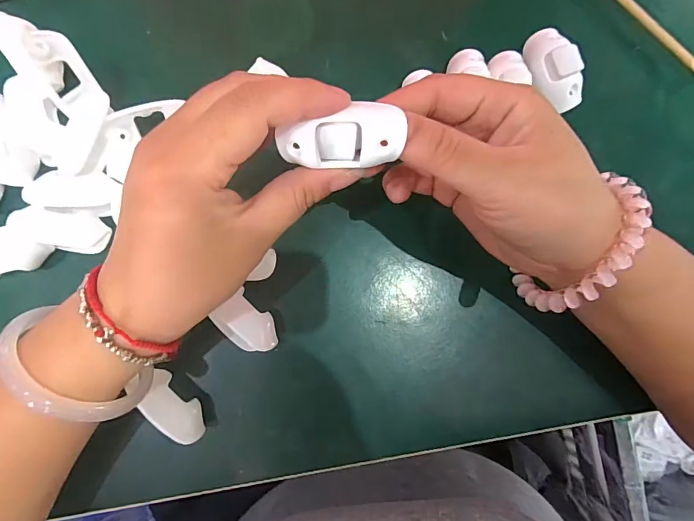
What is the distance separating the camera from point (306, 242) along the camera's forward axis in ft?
0.869

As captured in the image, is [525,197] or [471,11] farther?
[471,11]

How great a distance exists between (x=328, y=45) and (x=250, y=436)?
25.3cm

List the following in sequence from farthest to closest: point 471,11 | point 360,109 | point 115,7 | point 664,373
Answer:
point 471,11
point 115,7
point 664,373
point 360,109

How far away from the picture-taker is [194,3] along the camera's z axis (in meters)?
0.270

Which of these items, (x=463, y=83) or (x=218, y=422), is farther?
(x=218, y=422)

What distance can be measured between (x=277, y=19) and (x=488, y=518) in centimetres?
31.8

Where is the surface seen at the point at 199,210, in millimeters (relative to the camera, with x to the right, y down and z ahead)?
(-54, -18, 151)

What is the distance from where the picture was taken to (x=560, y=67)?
26.6cm

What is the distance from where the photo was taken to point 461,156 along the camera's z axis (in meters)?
0.171

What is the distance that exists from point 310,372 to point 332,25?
0.742 feet

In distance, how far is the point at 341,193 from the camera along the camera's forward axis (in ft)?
0.877

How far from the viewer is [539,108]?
0.180 m

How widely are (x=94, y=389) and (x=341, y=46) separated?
245 millimetres

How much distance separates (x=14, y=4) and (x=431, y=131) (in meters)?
0.282

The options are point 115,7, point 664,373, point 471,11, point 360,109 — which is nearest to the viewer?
point 360,109

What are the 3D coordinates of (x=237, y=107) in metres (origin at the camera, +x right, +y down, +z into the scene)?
(-0.038, -0.053, 0.145)

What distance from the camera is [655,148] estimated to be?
0.958ft

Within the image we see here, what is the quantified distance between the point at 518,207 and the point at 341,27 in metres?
0.184

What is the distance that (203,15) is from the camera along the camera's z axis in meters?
0.270

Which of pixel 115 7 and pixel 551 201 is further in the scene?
pixel 115 7

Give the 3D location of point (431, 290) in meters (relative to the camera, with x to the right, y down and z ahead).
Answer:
(0.053, 0.019, 0.272)

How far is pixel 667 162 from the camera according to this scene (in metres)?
0.290
